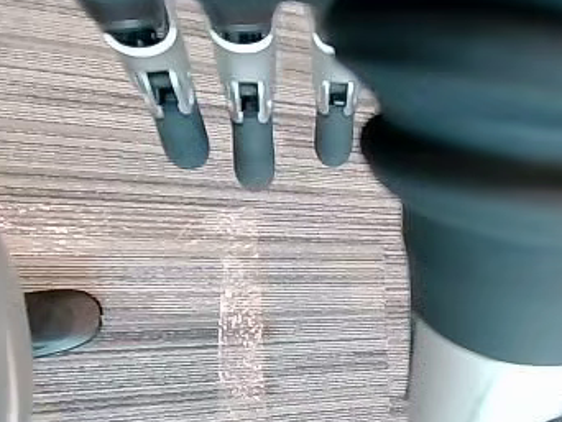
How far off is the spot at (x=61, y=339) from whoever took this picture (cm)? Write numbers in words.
fifty-three centimetres
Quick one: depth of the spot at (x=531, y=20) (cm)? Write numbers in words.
five centimetres
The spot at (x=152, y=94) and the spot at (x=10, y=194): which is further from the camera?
the spot at (x=10, y=194)
